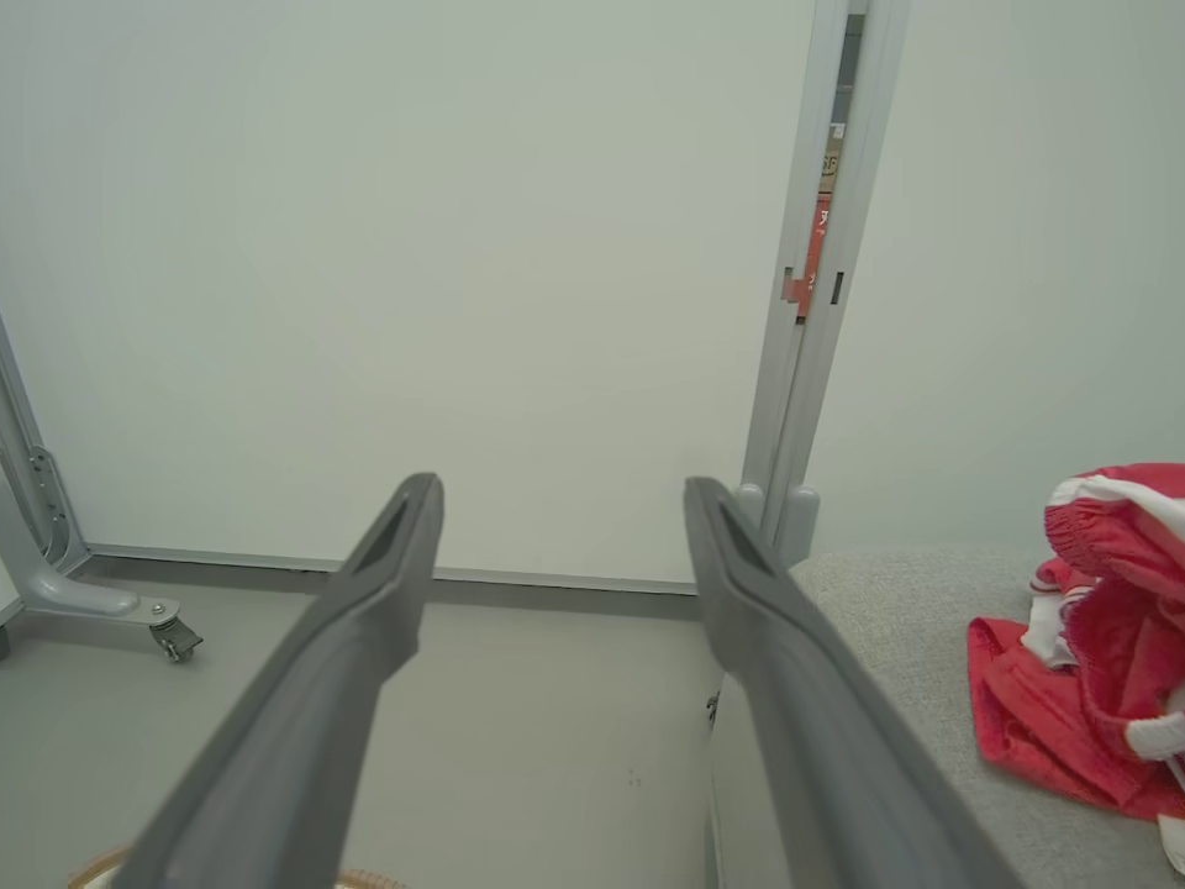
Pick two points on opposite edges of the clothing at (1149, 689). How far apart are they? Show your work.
Real size ≈ 14.9 cm
Edges: (1149, 463), (1149, 820)
Size in pixels = 820 − 463 = 357 px
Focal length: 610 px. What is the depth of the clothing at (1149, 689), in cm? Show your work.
Depth = focal length × real size / size in pixels = 610 × 14.9 / 357 = 25.5 cm
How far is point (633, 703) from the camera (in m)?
0.739
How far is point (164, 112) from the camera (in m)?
0.645
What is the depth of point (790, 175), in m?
0.622
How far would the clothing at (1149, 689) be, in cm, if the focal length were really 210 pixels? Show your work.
Depth = focal length × real size / size in pixels = 210 × 14.9 / 357 = 8.8 cm
